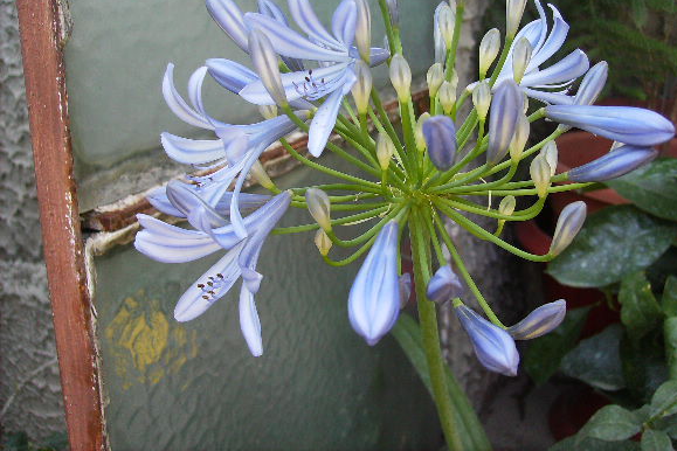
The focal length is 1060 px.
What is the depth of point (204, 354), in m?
0.43
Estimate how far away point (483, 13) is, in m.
0.61
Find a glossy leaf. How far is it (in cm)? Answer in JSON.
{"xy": [610, 249], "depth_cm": 52.3}
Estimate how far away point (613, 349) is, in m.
0.53
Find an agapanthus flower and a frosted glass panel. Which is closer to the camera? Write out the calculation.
Agapanthus flower: at (209, 243), depth ≈ 33.6 cm
Frosted glass panel: at (239, 383), depth ≈ 45.1 cm
Comparison: 33.6 < 45.1
Closer: agapanthus flower
